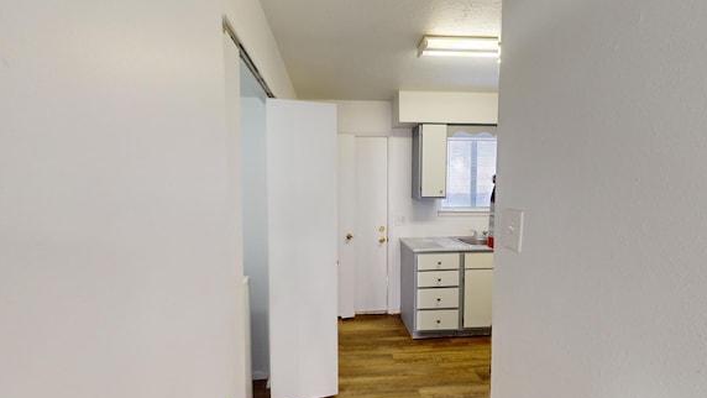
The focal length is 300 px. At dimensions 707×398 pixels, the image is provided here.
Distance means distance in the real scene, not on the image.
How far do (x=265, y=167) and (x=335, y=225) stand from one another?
2.17 feet

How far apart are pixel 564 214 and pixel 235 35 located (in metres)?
1.21

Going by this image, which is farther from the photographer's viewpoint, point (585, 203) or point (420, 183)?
point (420, 183)

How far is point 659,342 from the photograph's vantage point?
481 mm

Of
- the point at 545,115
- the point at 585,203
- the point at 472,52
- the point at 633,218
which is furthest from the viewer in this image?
the point at 472,52

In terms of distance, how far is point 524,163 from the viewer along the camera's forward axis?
84 centimetres

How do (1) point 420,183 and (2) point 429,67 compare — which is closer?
(2) point 429,67

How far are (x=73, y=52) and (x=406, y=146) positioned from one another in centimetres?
318

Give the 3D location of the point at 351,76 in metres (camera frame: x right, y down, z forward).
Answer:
(-0.01, -1.04, 2.51)

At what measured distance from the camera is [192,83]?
519mm

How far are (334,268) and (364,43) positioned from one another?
58.3 inches

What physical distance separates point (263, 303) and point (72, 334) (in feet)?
6.48

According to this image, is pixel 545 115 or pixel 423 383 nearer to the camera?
pixel 545 115

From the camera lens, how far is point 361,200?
10.8 ft

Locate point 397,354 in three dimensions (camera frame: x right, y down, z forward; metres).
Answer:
(0.38, 1.32, 2.51)

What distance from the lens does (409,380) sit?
2.17 metres

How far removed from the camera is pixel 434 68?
92.7 inches

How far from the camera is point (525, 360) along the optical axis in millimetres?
812

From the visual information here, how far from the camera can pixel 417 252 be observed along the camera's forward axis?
2.77 meters

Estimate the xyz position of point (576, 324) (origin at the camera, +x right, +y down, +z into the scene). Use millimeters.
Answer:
(491, 276, 647)

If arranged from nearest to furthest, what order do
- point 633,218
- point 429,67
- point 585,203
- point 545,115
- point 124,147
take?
point 124,147 → point 633,218 → point 585,203 → point 545,115 → point 429,67

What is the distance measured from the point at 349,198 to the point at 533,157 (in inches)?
98.6

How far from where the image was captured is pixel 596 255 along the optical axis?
0.60 metres
